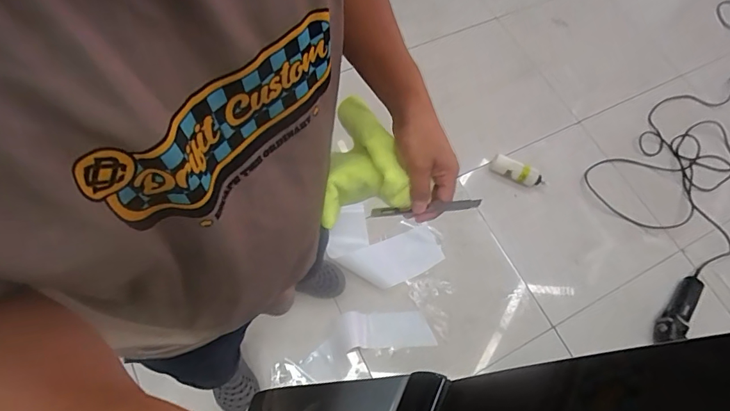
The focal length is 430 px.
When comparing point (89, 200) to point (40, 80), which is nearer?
point (40, 80)

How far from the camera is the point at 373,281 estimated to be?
1333 mm

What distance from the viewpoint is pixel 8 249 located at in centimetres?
21.3

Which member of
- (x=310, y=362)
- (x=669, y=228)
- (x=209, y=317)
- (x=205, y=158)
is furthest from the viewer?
(x=669, y=228)

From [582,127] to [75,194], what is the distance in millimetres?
1764

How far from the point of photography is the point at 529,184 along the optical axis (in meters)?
1.448

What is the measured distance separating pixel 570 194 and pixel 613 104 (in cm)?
41.5

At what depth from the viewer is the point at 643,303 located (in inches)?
57.09

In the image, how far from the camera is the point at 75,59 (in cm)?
19.5

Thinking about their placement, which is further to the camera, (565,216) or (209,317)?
(565,216)

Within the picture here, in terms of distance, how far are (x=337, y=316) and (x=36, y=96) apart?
3.776ft

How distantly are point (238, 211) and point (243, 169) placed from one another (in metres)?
0.038

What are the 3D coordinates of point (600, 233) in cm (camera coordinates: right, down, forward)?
(85.4, 10.1, 157.5)

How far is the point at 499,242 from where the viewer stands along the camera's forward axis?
1482 mm

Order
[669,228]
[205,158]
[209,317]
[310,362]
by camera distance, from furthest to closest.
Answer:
1. [669,228]
2. [310,362]
3. [209,317]
4. [205,158]

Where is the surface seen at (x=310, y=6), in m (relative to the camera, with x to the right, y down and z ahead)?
(-0.037, -0.137, 0.299)

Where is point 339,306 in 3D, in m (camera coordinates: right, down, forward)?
(-0.075, 0.301, 1.288)

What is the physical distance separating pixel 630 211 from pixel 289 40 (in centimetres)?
152.3

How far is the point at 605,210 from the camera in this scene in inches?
59.52

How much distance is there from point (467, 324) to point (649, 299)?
0.628 meters

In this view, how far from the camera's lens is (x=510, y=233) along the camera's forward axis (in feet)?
4.926

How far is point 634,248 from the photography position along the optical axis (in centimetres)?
148.7

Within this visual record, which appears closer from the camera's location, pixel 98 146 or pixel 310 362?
pixel 98 146
